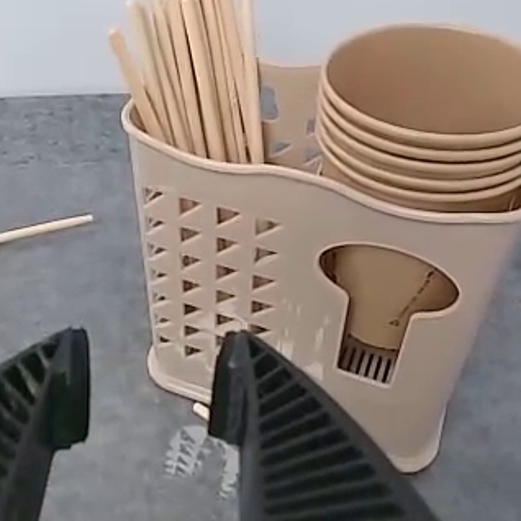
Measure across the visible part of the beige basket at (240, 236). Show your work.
Actual span ≈ 13.4 cm
Edges: (136, 190), (481, 316)
Span in the image = sqrt((481 - 136)^2 + (316 - 190)^2) = 367 px
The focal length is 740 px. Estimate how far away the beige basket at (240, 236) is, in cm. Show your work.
Distance from the camera = focal length * actual span / span in the image = 740 * 13.4 / 367 = 27.0 cm
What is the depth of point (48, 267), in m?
0.438
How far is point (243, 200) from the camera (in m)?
0.267
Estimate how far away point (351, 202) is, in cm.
24.4
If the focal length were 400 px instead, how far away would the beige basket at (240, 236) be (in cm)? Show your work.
Distance from the camera = focal length * actual span / span in the image = 400 * 13.4 / 367 = 14.6 cm
